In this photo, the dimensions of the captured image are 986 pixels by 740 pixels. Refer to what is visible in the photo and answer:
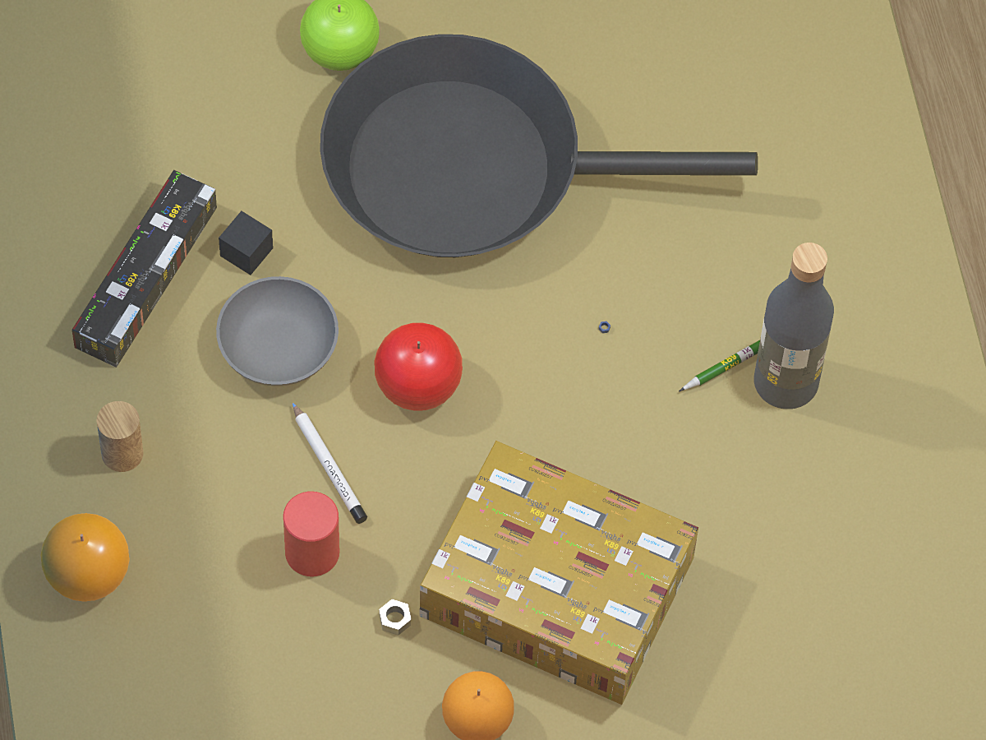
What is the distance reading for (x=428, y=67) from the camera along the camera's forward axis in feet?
12.413

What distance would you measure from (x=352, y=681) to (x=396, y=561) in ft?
0.401

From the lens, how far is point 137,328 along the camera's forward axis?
3.658 meters

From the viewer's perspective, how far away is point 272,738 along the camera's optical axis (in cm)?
348.7

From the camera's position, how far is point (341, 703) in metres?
3.504

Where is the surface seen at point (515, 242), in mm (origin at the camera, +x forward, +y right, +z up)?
(3720, 21, 119)

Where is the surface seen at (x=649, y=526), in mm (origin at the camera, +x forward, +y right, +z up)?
(3515, 138, -138)

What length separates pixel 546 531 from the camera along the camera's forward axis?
3510mm

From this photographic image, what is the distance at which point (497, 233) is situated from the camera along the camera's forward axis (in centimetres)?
371.9

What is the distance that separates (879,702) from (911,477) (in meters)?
0.224

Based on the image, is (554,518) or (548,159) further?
(548,159)

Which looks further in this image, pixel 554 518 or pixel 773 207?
pixel 773 207

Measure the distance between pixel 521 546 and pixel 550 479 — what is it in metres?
0.070

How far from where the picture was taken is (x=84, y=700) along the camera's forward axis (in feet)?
11.481

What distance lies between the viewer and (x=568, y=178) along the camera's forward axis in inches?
145.80

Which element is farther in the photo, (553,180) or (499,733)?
(553,180)

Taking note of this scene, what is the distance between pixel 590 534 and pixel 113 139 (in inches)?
24.53
